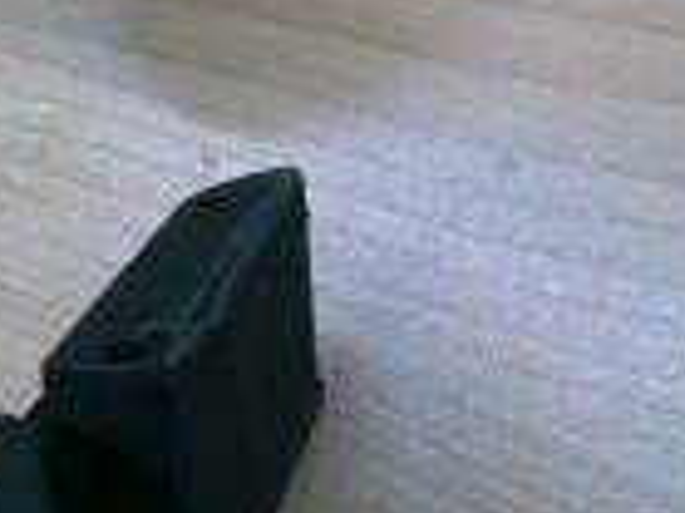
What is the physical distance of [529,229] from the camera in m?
0.12

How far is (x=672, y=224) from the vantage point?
11.2 centimetres

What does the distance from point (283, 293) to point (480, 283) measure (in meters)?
0.03

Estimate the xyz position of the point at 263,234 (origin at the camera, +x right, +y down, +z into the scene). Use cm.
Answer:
(-0.5, -0.2, 8.2)

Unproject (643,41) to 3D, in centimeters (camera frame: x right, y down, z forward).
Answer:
(3.6, -2.6, 12.4)

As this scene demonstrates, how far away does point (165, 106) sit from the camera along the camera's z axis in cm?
12.9

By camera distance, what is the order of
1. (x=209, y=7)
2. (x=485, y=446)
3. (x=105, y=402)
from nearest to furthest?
1. (x=105, y=402)
2. (x=485, y=446)
3. (x=209, y=7)

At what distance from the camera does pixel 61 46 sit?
0.14 meters

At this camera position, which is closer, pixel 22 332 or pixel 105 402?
pixel 105 402

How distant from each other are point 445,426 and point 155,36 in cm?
6.0

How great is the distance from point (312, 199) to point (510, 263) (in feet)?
0.08

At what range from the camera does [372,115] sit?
12.4 cm

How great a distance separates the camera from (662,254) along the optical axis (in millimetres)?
111

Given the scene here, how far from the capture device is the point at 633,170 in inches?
4.57

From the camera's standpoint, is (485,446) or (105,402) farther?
(485,446)

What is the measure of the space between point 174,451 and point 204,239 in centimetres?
1.9

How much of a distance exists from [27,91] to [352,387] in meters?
0.06

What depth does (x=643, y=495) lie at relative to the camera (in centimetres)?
10.0

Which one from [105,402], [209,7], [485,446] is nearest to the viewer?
[105,402]

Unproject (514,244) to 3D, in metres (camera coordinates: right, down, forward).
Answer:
(0.019, -0.001, 0.114)

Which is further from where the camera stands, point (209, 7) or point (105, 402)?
point (209, 7)

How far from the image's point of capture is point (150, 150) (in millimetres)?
126
